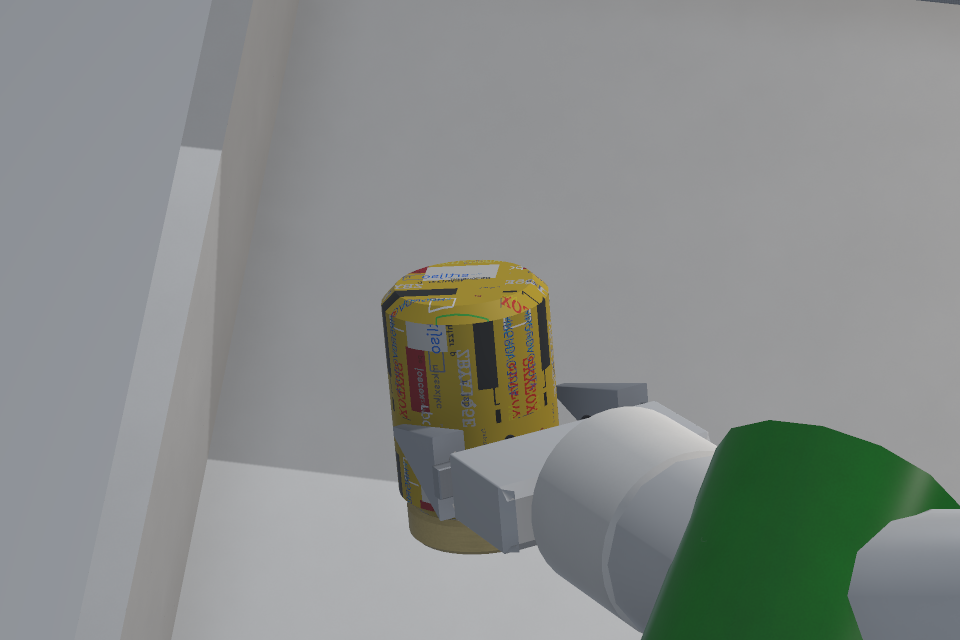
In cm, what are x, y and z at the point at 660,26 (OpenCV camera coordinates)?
(9.6, -15.5, 171.7)

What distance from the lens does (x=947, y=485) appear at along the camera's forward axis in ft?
5.21

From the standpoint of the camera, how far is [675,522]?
1142 mm

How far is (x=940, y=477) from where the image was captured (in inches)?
62.64

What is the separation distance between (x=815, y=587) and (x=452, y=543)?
0.912 ft

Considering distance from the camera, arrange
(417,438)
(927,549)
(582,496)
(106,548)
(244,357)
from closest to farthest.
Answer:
(927,549) → (582,496) → (417,438) → (106,548) → (244,357)

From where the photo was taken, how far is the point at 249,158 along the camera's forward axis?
162.6cm

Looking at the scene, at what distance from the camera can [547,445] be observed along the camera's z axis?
1256 millimetres

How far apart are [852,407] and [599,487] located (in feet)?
1.48

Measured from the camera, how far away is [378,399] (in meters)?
1.62

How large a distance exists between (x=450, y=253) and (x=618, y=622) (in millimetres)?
219

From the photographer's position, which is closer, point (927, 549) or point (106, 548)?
point (927, 549)

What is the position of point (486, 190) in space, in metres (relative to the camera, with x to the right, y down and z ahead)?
(0.003, -0.067, 1.672)

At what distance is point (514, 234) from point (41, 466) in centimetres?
107.2

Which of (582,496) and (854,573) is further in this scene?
(582,496)

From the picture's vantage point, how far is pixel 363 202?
5.480 feet

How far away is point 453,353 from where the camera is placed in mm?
1297
